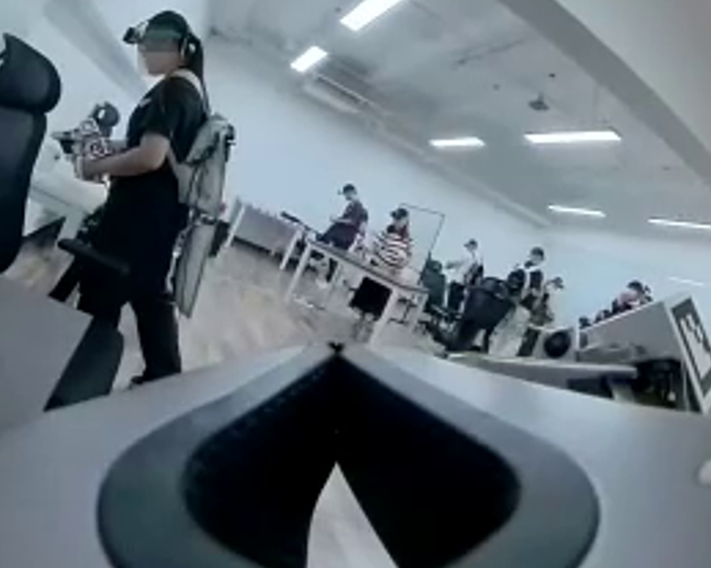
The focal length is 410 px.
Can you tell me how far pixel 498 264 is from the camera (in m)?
4.76

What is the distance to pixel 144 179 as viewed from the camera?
51.48 inches

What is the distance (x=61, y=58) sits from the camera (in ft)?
5.44

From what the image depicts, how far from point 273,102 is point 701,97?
380.3 centimetres

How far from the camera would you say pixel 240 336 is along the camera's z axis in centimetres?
307.2

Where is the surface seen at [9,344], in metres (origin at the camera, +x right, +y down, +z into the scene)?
(-0.442, 0.108, 0.462)

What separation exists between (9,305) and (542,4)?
5.817 ft

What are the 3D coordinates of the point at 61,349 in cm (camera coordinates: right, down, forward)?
(-40.4, 11.5, 52.6)

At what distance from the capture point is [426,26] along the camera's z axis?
320.8 centimetres

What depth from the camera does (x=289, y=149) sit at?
4.25 metres

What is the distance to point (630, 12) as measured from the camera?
135.2 centimetres

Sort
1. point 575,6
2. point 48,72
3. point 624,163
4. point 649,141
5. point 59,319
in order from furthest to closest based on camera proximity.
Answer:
point 624,163 → point 649,141 → point 575,6 → point 48,72 → point 59,319

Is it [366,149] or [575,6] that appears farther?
[366,149]

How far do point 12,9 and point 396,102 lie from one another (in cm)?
459.0

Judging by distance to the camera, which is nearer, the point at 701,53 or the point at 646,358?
the point at 646,358

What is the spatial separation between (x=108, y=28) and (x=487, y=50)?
3.12 m

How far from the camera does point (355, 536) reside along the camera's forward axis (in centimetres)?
185.1

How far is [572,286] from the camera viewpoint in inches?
179.55

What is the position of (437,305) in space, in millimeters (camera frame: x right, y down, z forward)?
(827, 235, 4297)

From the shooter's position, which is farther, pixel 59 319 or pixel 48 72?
pixel 48 72

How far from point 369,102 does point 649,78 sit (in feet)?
11.13

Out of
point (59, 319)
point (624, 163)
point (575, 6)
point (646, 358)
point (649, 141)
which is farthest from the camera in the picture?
point (624, 163)

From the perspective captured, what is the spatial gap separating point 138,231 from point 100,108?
1963mm
